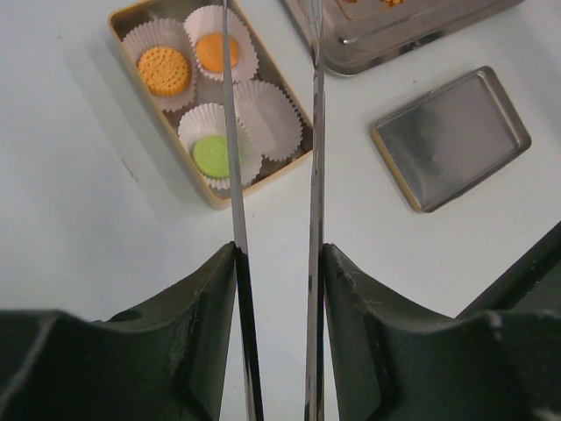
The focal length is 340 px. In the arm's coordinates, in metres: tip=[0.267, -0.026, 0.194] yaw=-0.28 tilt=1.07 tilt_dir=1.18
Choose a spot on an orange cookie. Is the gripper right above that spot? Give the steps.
Orange cookie: pixel (164, 69)
Where the gripper would land: (241, 265)
Offset right in the picture ~ -0.079 m
Offset up in the picture ~ 0.184 m
Picture right, in the arm's axes = (cos(yaw), sin(yaw)) = (cos(-0.28), sin(-0.28)) = (0.961, -0.276)
Picture up, in the arm's axes = (-sin(yaw), cos(yaw)) = (0.276, 0.961)
Move = offset right * picture right + offset up * picture up = -0.079 * (0.961, -0.276) + 0.184 * (0.276, 0.961) = (-0.025, 0.199) m
New position = tip + move = (0.267, -0.026) + (-0.025, 0.199) = (0.242, 0.173) m
Distance to move = sqrt((-0.025)**2 + 0.199**2) = 0.201 m
Lined up (within 0.02 m)? 0.201 >= 0.02, so no
